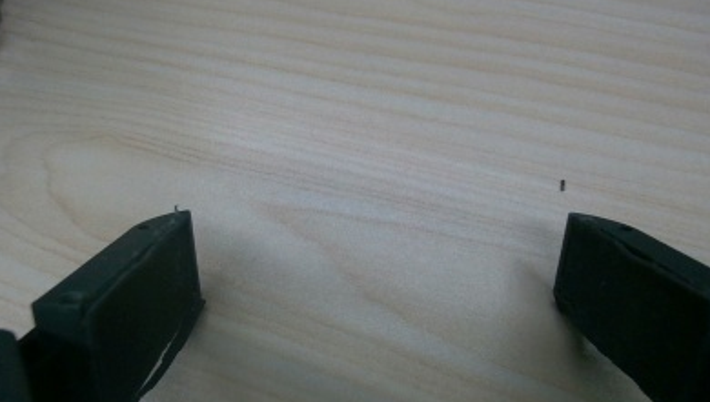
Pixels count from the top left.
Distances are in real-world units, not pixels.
the point at 543,224 to the point at 266,273 dist: 7.4 cm
z offset the point at 463,108 from the point at 548,391: 3.8 cm
camera-to-point at 543,224 distance: 10.8 cm
line length the point at 548,391 to the point at 323,326: 5.2 cm
